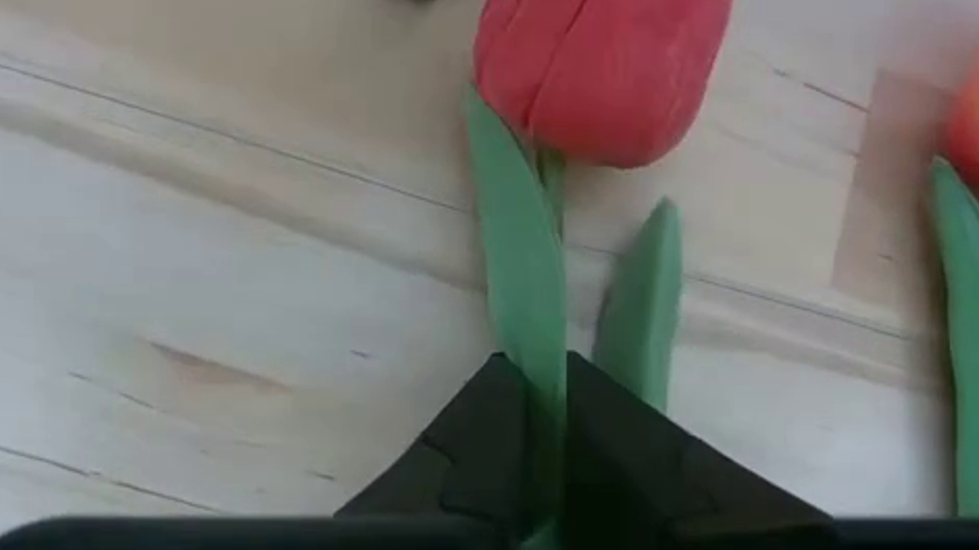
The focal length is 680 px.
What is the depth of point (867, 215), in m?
0.113
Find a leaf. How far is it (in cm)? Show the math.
Pixel: (640, 313)
Edges: (607, 298), (678, 308)
Size in the image = sqrt((678 - 607)**2 + (308 - 298)**2) = 72 px
True size ~ 1.1 cm
Distance = focal length * true size / size in the image = 680 * 1.1 / 72 = 10.4 cm
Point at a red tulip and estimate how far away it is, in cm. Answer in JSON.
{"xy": [607, 7], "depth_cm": 8.6}
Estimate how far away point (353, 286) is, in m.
0.102
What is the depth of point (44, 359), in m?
0.096
